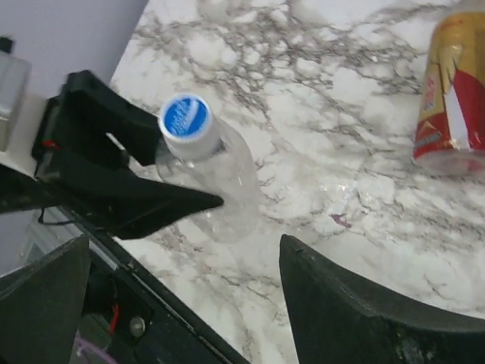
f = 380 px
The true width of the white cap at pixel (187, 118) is 3 cm.
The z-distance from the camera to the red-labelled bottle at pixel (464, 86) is 33 cm.
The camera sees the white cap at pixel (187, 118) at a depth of 20 cm.
